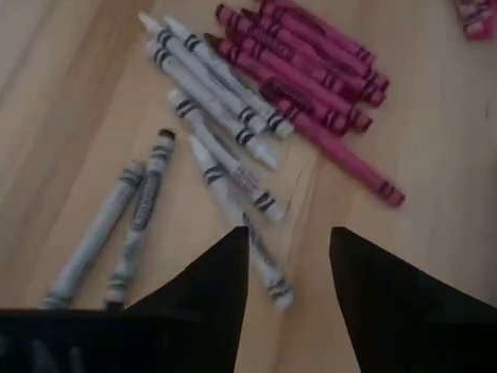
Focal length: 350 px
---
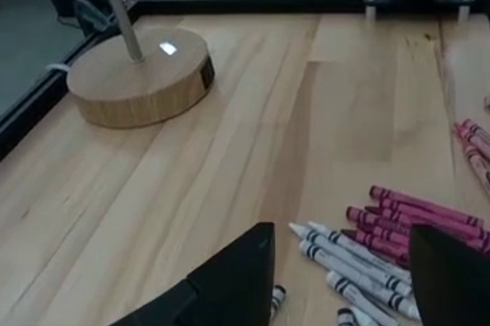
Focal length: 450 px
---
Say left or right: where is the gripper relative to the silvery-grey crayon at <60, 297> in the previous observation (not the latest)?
Right.
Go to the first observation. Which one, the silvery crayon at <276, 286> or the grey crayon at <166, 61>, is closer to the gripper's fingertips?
The silvery crayon.
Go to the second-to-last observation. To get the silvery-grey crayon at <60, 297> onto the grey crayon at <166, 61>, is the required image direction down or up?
Up.
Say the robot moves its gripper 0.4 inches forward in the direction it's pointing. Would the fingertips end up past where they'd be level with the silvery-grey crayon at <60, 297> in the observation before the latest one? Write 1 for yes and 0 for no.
0
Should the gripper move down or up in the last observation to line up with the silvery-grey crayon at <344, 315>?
Down.
